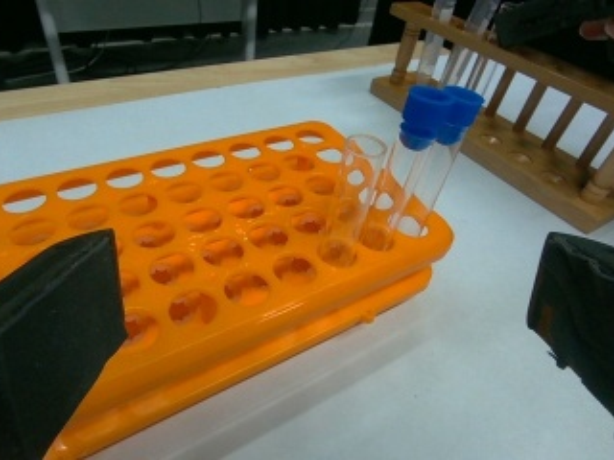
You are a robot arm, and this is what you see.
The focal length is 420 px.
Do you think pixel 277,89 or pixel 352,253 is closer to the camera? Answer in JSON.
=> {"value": "pixel 352,253"}
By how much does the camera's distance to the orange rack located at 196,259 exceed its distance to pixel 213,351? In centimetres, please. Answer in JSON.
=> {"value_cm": 2.3}
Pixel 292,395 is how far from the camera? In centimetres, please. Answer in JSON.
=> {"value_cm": 18.4}
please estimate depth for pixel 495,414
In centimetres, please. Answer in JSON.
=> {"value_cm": 19.3}
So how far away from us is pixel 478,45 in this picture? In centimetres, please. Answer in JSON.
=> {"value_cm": 32.8}
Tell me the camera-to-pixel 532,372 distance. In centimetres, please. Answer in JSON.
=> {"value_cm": 21.3}
